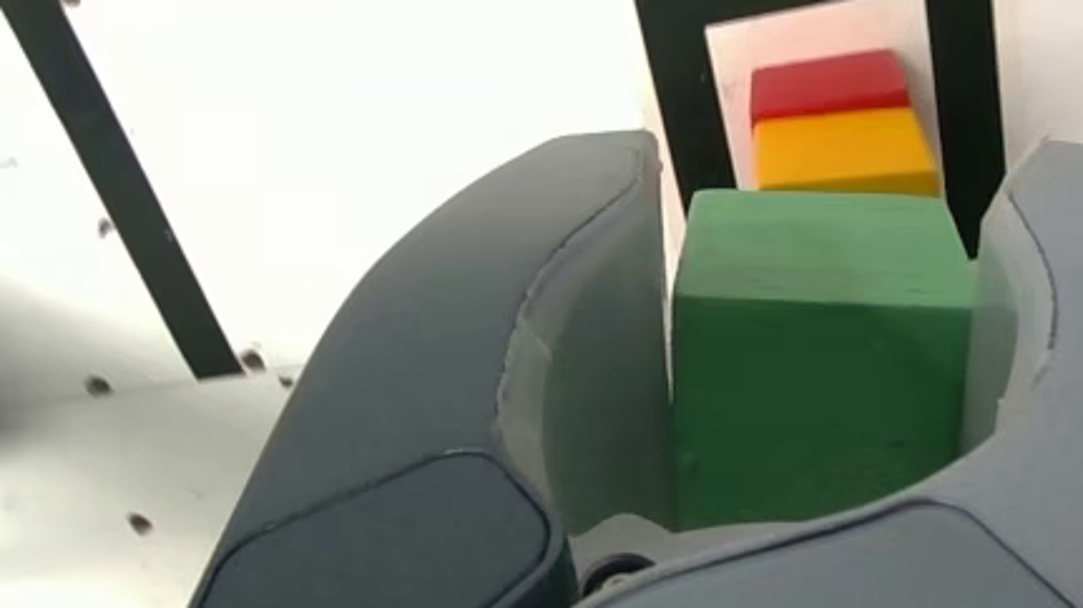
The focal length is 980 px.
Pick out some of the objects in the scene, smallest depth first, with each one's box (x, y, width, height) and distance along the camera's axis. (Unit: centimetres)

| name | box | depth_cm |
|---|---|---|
| yellow block | [754, 108, 188, 88] | 22.4 |
| red block | [751, 50, 159, 76] | 25.8 |

